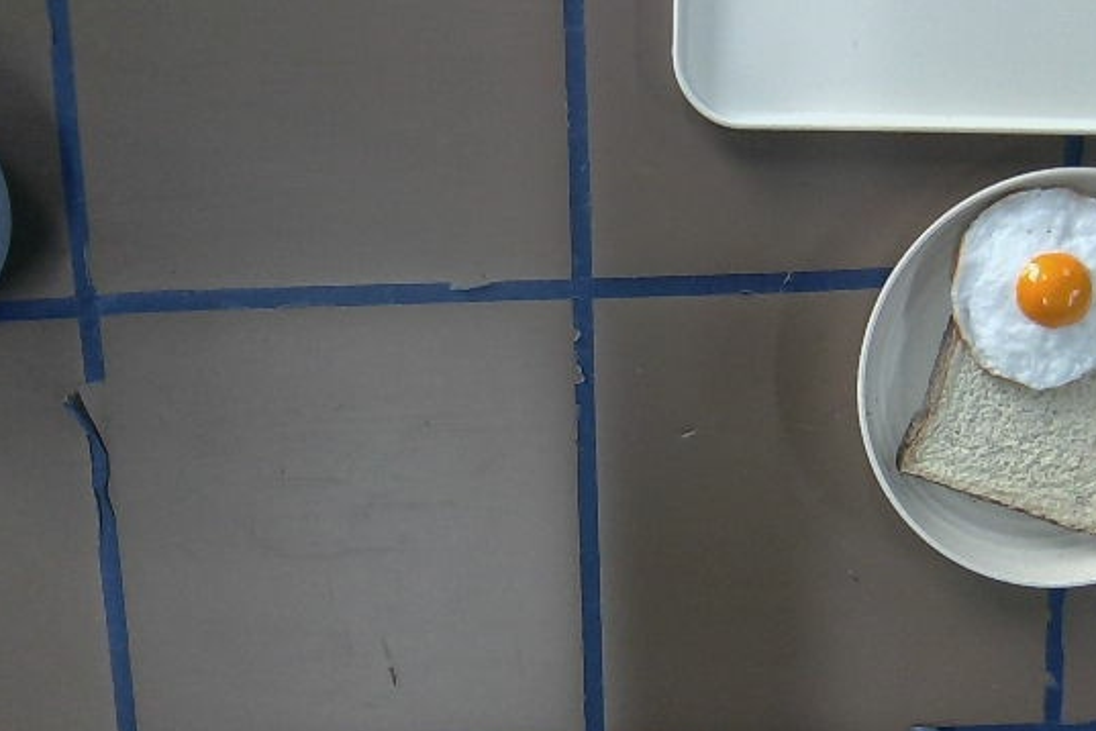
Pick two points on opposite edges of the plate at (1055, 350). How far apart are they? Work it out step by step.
Real size ≈ 19.8 cm
Opposite edges: (1055, 170), (1055, 585)
Size in pixels = 585 − 170 = 415 px
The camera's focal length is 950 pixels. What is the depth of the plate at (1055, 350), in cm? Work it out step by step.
Distance = focal length × real size ÷ size in pixels = 950 × 19.8 ÷ 415 = 45.3 cm
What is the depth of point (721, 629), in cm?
48.8
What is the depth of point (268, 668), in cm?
48.7
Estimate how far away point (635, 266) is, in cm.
46.3
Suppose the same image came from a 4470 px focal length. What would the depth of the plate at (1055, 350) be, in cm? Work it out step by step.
Distance = focal length × real size ÷ size in pixels = 4470 × 19.8 ÷ 415 = 213.3 cm
